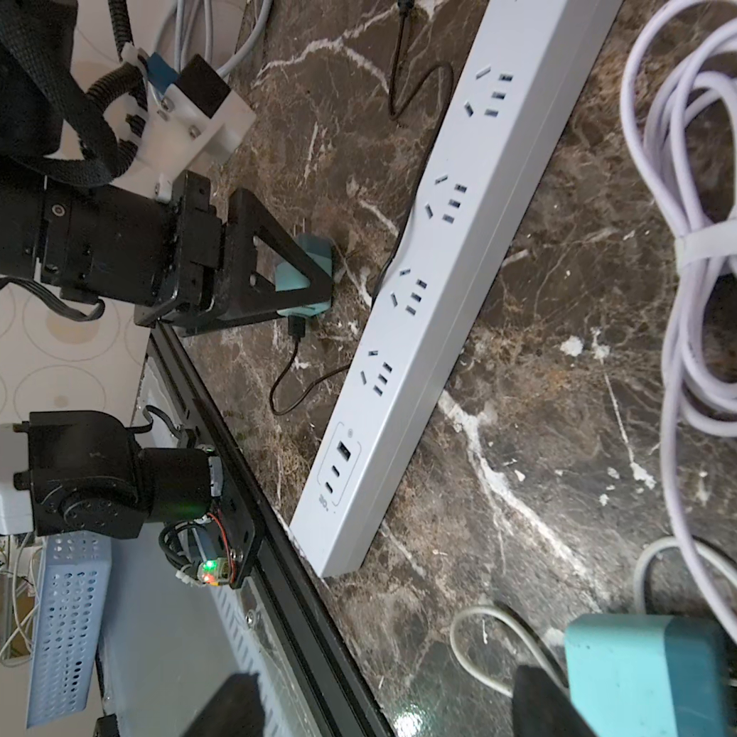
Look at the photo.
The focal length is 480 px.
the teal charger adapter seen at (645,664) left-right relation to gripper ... Right.
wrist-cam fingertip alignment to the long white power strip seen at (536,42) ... Right: 58 mm / up: 129 mm.
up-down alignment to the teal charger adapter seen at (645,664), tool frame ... Down: 40 mm.
